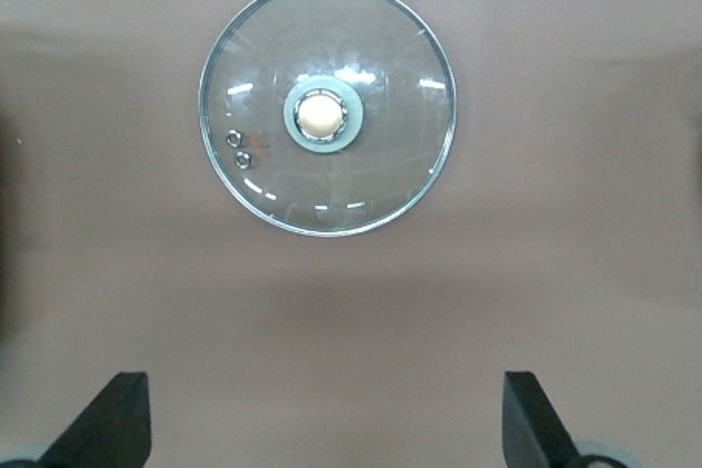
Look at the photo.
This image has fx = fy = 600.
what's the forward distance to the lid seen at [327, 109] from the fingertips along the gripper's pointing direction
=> The lid seen at [327, 109] is 34.9 cm ahead.
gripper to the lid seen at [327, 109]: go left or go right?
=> That's left.
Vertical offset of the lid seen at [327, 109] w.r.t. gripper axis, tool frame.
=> 7.3 cm up in the wrist view.
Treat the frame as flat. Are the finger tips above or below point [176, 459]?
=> The finger tips appear above point [176, 459] in the frame.
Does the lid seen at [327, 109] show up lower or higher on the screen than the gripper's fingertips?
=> In the frame, the lid seen at [327, 109] appears higher than the gripper's fingertips.
